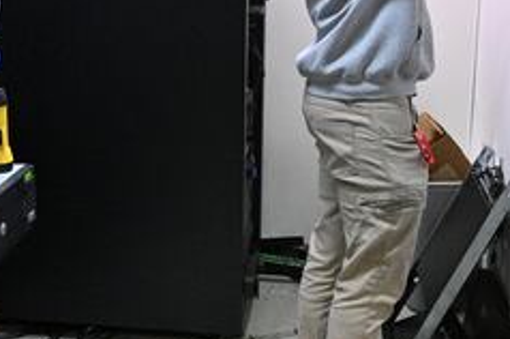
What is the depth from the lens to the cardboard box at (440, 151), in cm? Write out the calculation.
Opposite edges: (427, 112), (448, 181)
Actual size across the line of sight ≈ 23.8 cm
Size in pixels = √((448 − 427)² + (181 − 112)²) = 72 px
Focal length ≈ 880 px
Distance = focal length × actual size ÷ size in pixels = 880 × 23.8 ÷ 72 = 290.9 cm
